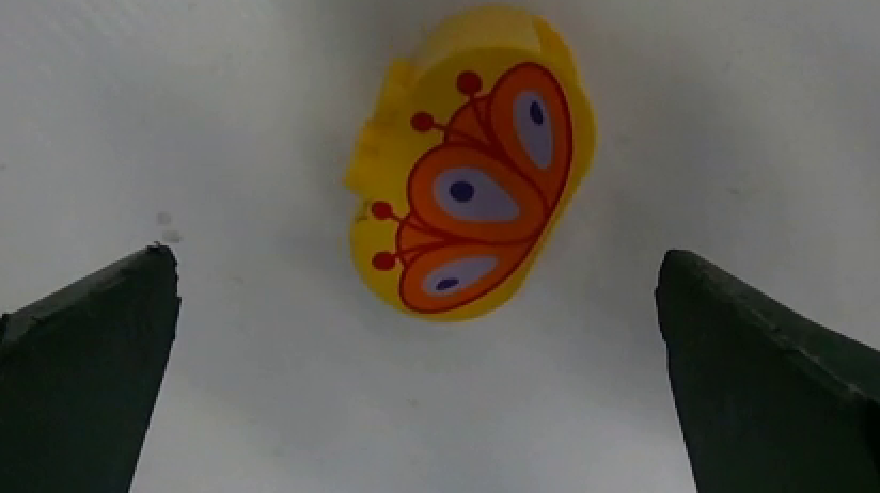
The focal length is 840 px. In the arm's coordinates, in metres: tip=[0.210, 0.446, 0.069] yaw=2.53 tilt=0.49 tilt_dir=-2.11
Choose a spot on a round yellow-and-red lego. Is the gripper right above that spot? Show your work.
Round yellow-and-red lego: pixel (470, 171)
Going straight down, the gripper lands at: (423, 216)
Error right in the image ~ 0.009 m
Error up in the image ~ 0.010 m
Image right, in the arm's axes = (cos(yaw), sin(yaw)) = (cos(2.53), sin(2.53)) = (-0.819, 0.574)
Image up, in the arm's axes = (-sin(yaw), cos(yaw)) = (-0.574, -0.819)
Move = error right * image right + error up * image up = 0.009 * (-0.819, 0.574) + 0.010 * (-0.574, -0.819) = (-0.013, -0.003) m
New position = tip + move = (0.210, 0.446) + (-0.013, -0.003) = (0.197, 0.443) m
Distance to move = sqrt((-0.013)**2 + (-0.003)**2) = 0.013 m
Lined up (within 0.02 m)? 0.013 < 0.02, so yes
